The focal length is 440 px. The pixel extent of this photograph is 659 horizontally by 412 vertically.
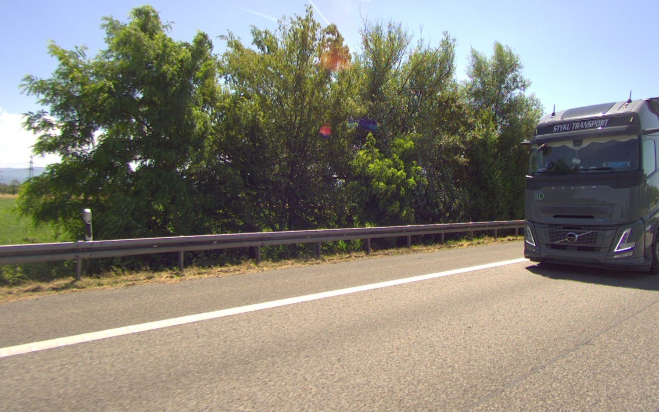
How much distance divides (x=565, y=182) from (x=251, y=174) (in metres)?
8.45

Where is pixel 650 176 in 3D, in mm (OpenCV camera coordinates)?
(6611, -588, 9244)

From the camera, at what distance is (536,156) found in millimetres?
10872

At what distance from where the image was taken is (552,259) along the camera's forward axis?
1019 cm

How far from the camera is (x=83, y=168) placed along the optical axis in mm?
10890

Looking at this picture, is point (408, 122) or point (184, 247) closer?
point (184, 247)

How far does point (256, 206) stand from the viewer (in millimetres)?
13988

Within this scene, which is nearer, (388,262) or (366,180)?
(388,262)

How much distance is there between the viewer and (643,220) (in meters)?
9.14

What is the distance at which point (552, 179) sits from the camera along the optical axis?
33.7ft

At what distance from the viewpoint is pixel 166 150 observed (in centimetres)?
1163

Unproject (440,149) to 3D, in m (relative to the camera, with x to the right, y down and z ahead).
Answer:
(5.57, -2.73, 22.07)

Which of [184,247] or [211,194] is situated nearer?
[184,247]

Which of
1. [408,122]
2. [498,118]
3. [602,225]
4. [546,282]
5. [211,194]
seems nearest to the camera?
[546,282]

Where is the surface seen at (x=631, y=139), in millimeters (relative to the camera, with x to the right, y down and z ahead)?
(6364, -1354, 9427)

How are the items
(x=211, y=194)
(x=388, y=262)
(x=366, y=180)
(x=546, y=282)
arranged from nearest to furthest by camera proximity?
(x=546, y=282) → (x=388, y=262) → (x=211, y=194) → (x=366, y=180)

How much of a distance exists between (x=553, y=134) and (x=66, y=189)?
11961mm

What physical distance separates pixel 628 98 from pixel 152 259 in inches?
484

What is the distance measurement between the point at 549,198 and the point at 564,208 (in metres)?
0.42

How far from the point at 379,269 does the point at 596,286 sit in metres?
4.12

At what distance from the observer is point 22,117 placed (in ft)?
31.6

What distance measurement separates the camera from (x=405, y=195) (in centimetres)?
1751

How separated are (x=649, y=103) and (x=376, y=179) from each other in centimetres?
853
